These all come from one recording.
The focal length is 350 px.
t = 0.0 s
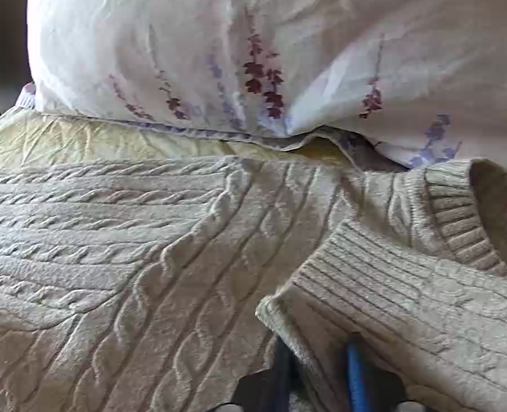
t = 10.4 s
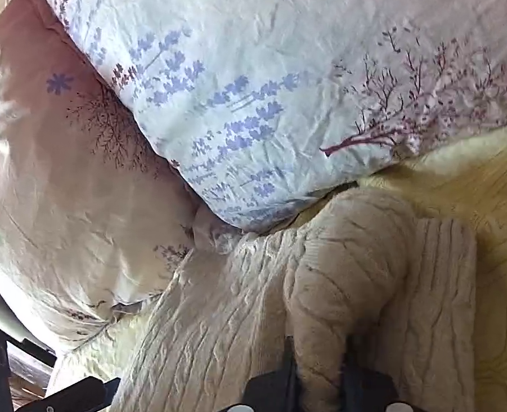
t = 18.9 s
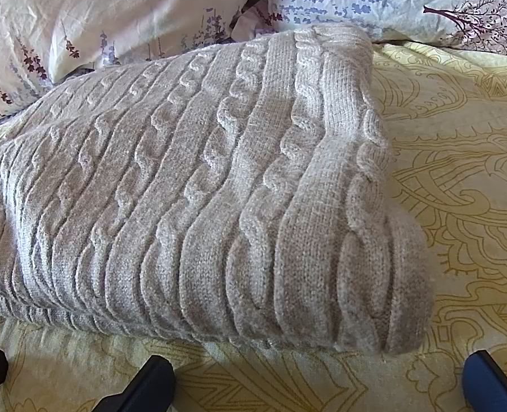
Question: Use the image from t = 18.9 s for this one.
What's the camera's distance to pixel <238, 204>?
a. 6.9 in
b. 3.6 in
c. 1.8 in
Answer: b

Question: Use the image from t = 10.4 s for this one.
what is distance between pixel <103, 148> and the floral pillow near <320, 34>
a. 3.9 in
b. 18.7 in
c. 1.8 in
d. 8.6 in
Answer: d

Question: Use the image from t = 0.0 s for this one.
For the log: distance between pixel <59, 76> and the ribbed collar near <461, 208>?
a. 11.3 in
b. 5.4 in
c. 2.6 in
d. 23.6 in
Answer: a

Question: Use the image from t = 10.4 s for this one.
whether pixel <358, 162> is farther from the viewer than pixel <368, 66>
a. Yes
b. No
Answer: a

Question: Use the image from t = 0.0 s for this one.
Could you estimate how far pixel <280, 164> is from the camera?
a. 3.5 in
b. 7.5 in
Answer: b

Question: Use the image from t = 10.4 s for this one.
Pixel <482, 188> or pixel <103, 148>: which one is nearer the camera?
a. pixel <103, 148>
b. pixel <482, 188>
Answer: b

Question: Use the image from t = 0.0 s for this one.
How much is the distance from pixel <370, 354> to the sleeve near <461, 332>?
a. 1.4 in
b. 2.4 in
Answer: a

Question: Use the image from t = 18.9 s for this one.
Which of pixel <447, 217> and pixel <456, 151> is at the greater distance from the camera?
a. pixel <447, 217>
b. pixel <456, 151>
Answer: b

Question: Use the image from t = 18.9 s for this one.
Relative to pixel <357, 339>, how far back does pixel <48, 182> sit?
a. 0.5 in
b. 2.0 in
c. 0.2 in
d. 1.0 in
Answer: b

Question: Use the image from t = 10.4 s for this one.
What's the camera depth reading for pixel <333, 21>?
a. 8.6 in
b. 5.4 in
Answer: b

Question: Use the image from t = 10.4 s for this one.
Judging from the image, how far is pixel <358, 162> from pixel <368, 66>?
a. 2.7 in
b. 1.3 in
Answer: a

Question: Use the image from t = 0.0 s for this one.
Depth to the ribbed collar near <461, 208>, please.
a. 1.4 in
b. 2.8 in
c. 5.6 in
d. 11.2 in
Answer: c

